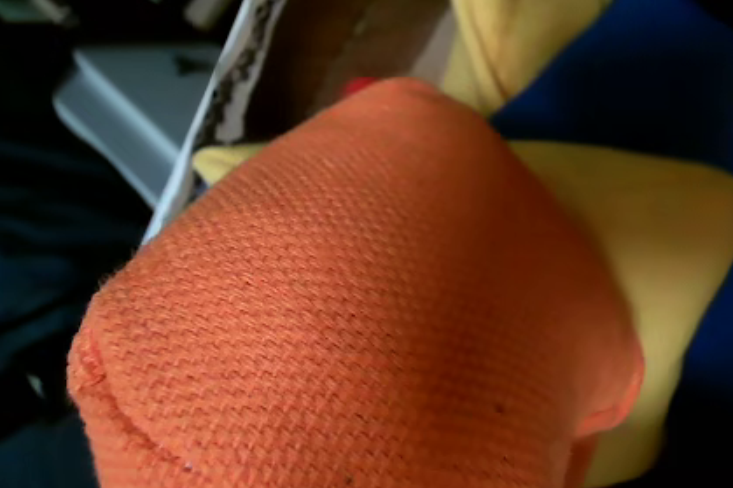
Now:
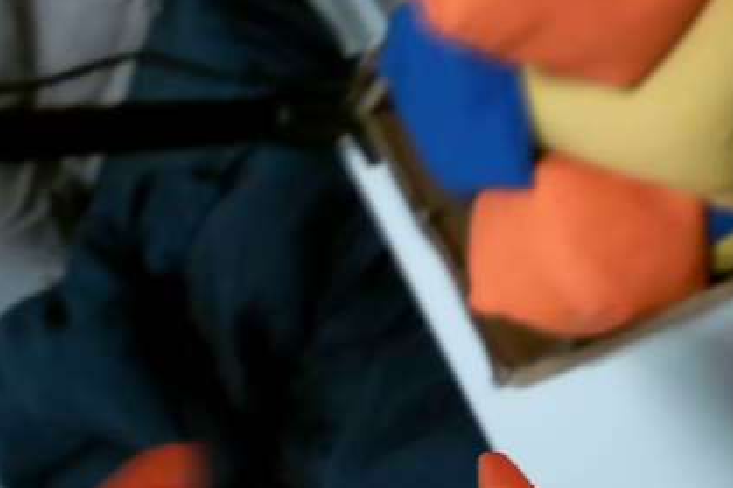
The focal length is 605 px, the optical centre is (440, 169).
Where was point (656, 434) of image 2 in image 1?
out of view
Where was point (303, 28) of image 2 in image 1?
[66, 169]
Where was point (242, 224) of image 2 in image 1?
[43, 469]
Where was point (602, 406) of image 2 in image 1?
out of view
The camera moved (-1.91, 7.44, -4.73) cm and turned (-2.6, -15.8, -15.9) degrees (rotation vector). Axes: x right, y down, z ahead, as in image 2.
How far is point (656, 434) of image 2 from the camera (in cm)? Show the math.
Match in image 1: out of view, so can't triangulate
Estimated depth ≈ 27.3 cm
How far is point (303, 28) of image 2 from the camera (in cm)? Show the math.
Match in image 1: (66, 169)
Lens distortion: small
With the camera's turn undone = (66, 169) rotated by (2.6, 15.8, 15.9) degrees = (280, 73)
Shift in y = 73 - 28 = 45 px
Pixels from centre = 73 - 169 = -96 px
Depth = (focal length · move down - pixels from centre · move ahead) / shift = (605 · 7.44 - (-96) · (-4.73)) / 45 = (4501.2 - 454.08) / 45 = 4047.12 / 45 = 89.9 cm
